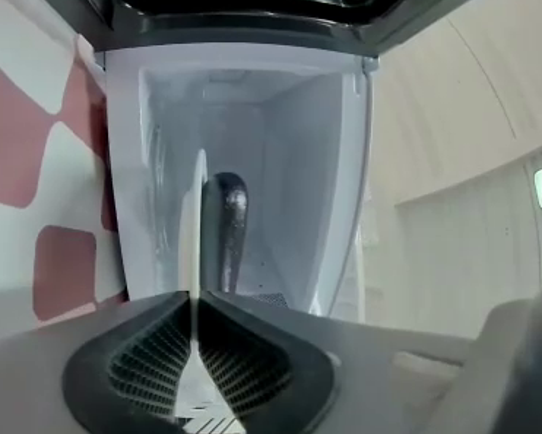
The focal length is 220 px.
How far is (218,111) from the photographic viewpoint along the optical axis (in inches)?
14.94

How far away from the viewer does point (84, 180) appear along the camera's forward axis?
13.1cm

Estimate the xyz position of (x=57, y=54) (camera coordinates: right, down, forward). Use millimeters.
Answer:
(-130, -106, 73)

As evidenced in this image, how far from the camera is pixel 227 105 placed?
14.92 inches

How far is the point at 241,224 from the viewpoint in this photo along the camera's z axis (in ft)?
0.565

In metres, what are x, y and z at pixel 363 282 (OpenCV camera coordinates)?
(0.609, 0.427, 1.481)

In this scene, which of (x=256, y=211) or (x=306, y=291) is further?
(x=256, y=211)

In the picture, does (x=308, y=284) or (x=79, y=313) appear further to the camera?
(x=308, y=284)

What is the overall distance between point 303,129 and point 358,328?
0.239 m

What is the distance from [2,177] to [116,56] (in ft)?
0.424

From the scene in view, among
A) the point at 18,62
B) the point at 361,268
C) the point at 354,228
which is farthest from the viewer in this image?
the point at 361,268

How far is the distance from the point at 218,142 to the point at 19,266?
0.381 meters

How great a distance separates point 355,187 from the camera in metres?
0.220

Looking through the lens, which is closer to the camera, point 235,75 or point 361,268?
point 235,75

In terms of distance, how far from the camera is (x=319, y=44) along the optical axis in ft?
0.481

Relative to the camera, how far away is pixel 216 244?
16.6cm

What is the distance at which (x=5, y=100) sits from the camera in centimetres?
4.4

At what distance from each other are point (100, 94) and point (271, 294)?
1.067ft

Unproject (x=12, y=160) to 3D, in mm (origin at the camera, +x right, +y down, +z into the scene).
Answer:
(-123, -25, 56)

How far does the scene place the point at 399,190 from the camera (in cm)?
224.1

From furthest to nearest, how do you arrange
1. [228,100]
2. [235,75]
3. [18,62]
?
1. [228,100]
2. [235,75]
3. [18,62]

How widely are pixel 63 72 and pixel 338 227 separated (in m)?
0.272

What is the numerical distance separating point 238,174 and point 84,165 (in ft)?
1.051
